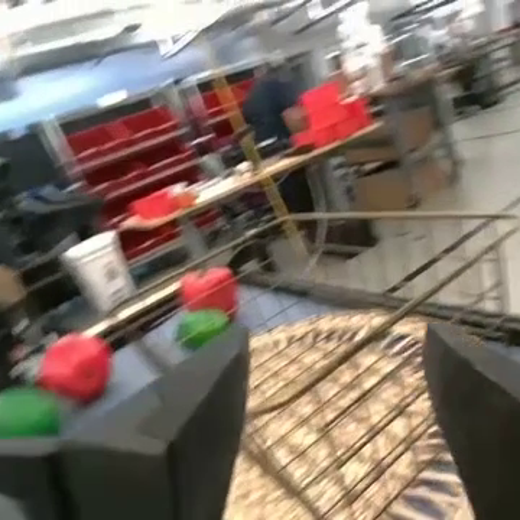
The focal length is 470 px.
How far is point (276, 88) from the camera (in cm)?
320.2
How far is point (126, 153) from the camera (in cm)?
388.9
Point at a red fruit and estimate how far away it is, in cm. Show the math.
Pixel: (75, 373)
Edge pixels: (43, 358), (109, 375)
Size in the image = sqrt((109 - 43)**2 + (375 - 358)**2) = 68 px
True size ~ 7.6 cm
Depth = focal length * true size / size in the image = 470 * 7.6 / 68 = 52.5 cm
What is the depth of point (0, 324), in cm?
60.4
